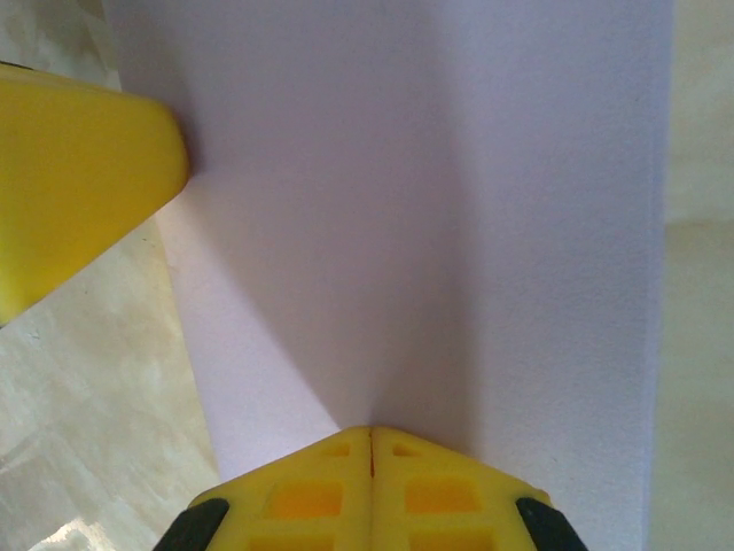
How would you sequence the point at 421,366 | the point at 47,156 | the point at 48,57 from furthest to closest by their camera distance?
the point at 48,57 > the point at 421,366 > the point at 47,156

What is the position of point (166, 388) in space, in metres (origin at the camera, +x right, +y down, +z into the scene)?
(-0.058, 0.031, 0.130)

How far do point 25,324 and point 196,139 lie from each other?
0.126 metres

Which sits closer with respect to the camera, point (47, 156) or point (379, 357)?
point (47, 156)

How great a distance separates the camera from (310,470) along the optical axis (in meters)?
0.072

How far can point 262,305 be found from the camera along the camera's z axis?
0.100 meters

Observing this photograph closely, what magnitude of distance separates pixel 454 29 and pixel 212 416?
10.7 cm

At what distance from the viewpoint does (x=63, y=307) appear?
14.9 cm

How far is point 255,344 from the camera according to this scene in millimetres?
104

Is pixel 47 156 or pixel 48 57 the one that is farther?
pixel 48 57

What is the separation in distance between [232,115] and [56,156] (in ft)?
0.115

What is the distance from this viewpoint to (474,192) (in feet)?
0.229

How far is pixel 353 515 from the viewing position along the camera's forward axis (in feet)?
0.197

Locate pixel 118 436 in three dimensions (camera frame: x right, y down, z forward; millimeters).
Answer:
(-85, 54, 153)

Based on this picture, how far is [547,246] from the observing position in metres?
0.066

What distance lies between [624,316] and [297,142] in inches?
2.42

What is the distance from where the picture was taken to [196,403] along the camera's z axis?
0.124 m

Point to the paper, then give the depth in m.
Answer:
(437, 207), 0.073 m
